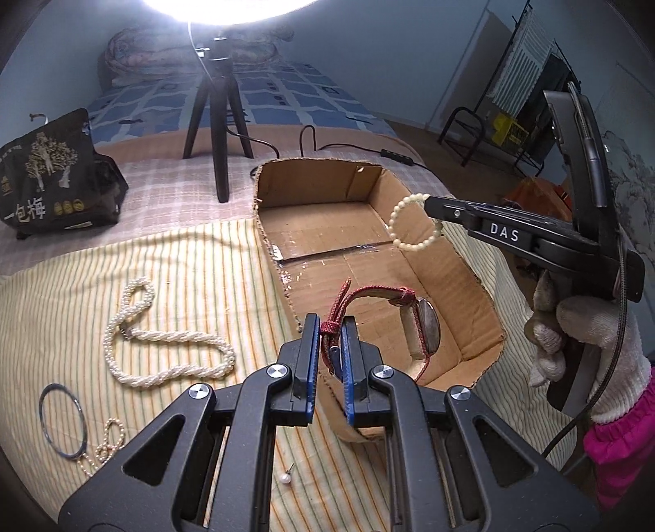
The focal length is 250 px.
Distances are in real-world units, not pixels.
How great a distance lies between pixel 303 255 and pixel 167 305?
0.144 metres

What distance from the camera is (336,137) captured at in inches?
18.75

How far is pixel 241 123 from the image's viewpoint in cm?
30.9

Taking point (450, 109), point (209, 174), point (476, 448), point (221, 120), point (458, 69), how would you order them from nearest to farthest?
1. point (476, 448)
2. point (221, 120)
3. point (209, 174)
4. point (458, 69)
5. point (450, 109)

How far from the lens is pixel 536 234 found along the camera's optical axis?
3.76 inches

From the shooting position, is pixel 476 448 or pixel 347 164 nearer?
pixel 476 448

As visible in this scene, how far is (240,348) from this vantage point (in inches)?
7.48

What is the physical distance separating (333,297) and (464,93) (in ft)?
7.692

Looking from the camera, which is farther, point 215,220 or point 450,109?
point 450,109

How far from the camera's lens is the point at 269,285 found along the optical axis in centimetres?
23.3

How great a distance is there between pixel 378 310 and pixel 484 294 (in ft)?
0.355

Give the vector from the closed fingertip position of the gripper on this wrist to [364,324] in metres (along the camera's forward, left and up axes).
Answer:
(0.097, -0.034, -0.026)

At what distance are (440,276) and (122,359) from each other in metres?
0.324

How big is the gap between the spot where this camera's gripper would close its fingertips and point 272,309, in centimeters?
10.2

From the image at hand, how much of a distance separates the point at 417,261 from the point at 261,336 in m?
0.191

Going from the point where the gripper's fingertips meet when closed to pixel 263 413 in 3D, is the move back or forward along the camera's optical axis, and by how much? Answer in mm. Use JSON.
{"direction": "back", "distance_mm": 75}

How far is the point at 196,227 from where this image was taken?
9.55 inches

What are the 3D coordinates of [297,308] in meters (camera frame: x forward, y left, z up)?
(0.222, 0.028, -0.045)

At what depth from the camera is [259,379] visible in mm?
70

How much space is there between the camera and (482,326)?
8.23 inches

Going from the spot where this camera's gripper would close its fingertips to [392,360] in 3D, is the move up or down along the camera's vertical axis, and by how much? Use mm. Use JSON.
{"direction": "down", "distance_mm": 57}

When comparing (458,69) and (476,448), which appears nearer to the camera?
(476,448)

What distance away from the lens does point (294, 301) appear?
0.741 feet

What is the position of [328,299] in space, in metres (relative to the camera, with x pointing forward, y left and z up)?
(0.236, -0.001, -0.039)

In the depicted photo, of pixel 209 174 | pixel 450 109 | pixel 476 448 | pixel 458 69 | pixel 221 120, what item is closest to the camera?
pixel 476 448

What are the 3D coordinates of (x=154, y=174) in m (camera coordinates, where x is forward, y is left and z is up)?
(0.289, 0.253, 0.123)

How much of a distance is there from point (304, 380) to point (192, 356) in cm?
15.0
